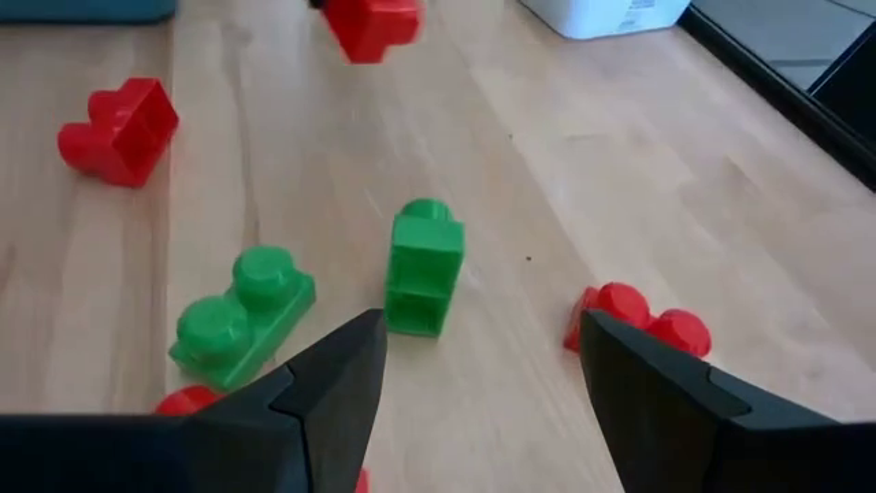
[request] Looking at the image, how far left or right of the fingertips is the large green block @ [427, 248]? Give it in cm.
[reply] Left 1.6 centimetres.
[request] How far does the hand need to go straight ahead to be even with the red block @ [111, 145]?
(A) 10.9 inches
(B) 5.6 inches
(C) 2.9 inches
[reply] B
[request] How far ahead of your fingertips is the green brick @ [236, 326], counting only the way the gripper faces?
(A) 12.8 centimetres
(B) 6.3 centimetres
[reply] B
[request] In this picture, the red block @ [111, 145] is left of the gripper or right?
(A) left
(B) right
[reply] A
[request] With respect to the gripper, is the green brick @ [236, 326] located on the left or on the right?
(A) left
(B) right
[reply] A
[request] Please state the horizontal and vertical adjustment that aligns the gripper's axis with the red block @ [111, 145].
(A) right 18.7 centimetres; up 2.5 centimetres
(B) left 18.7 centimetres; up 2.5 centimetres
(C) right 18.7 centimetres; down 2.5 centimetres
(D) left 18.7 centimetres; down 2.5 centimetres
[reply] B
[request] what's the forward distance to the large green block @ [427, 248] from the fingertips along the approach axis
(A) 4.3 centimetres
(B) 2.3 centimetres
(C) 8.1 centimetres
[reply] C
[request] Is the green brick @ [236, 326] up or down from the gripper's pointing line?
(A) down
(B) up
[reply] A
